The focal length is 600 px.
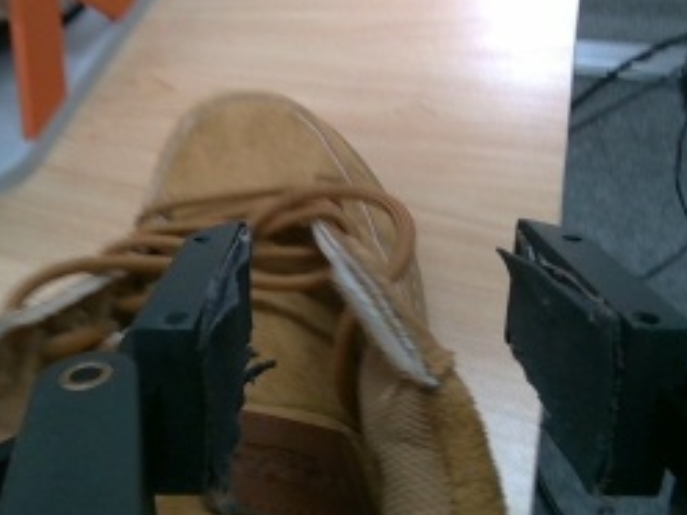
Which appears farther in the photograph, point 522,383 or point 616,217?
point 616,217

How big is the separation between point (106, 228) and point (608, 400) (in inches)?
10.82

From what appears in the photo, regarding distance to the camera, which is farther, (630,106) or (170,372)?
(630,106)

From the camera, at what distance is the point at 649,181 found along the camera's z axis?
42.21 inches

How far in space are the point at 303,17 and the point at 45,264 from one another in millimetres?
217

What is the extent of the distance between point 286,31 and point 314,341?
0.822 ft

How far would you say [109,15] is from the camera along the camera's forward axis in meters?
0.370

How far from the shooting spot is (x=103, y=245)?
296 mm

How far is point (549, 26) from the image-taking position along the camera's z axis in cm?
35.1

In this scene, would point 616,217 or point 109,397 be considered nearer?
point 109,397

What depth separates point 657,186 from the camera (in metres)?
1.066

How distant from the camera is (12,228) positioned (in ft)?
1.010

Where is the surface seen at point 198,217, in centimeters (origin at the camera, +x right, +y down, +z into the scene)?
(-4.9, -1.4, 20.3)

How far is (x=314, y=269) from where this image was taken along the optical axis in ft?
0.646

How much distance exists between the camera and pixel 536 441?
9.02 inches

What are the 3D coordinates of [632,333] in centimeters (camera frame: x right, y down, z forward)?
(3.4, 0.9, 7.1)

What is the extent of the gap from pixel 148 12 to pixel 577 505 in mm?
782
